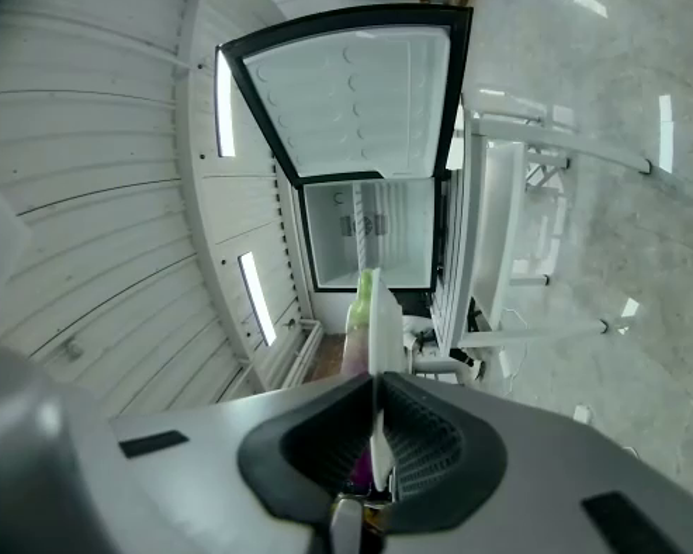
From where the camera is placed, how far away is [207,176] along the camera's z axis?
81.63 inches

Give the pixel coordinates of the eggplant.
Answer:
[361, 301]

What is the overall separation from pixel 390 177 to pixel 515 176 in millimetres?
407

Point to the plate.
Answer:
(381,335)

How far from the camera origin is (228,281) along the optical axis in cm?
251.0

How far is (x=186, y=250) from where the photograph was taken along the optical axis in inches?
76.05

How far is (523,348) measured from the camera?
1.196 m

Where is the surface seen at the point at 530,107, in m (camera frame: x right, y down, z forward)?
(1.236, -1.221, 0.899)

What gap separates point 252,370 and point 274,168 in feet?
10.314

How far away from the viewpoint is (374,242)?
0.937 metres

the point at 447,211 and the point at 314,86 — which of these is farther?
the point at 447,211

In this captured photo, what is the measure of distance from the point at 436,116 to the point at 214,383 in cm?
298.4

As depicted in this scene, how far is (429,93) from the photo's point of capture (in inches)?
12.97

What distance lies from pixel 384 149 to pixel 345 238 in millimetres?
498

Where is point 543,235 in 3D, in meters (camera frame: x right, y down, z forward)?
(1.253, -0.273, 1.001)

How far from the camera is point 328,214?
863 millimetres

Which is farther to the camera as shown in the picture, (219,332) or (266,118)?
(219,332)

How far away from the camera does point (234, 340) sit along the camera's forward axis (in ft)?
8.193

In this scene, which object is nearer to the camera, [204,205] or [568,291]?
[568,291]
